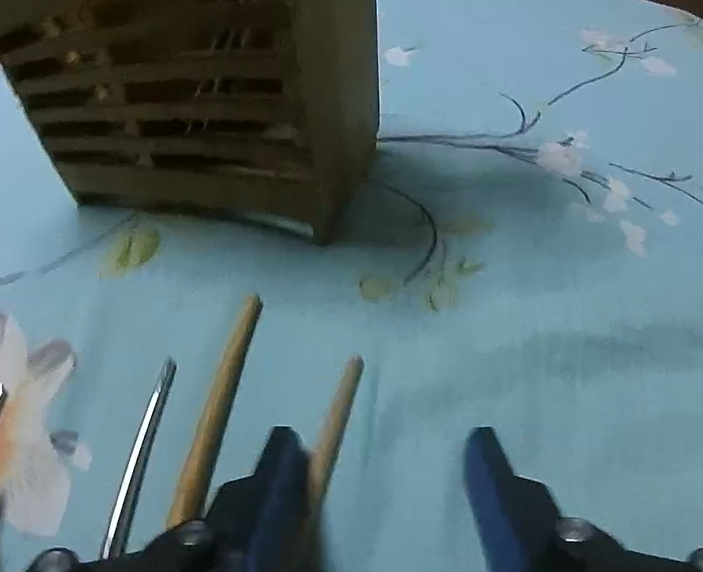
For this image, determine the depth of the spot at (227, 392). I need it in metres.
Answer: 0.141
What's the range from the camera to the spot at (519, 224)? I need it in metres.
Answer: 0.172
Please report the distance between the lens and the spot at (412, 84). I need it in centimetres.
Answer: 24.4
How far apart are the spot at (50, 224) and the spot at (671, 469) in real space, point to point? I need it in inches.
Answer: 10.7
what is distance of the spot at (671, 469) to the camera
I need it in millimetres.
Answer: 108
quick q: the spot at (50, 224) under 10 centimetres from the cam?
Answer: no
